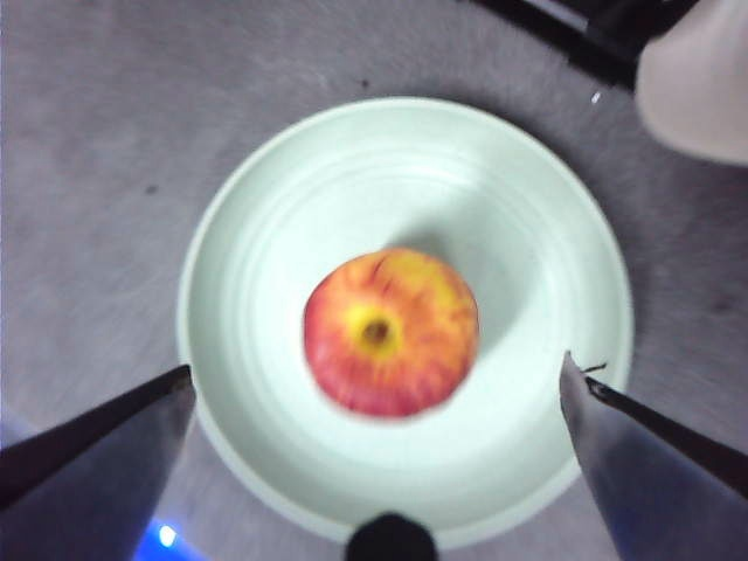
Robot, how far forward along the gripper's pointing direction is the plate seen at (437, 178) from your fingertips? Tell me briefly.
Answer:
Roughly 13.1 cm.
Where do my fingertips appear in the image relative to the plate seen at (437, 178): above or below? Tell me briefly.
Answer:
In the image, the fingertips are below the plate seen at (437, 178).
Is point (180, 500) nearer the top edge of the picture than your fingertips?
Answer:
No.
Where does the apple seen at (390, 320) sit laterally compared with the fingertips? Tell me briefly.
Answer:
It comes to 0.3 cm right.
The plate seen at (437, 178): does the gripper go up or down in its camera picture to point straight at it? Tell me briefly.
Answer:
I'd say up.
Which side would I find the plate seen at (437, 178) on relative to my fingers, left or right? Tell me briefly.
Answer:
Hmm, right.
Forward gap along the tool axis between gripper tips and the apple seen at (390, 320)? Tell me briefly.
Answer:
Approximately 5.2 cm.
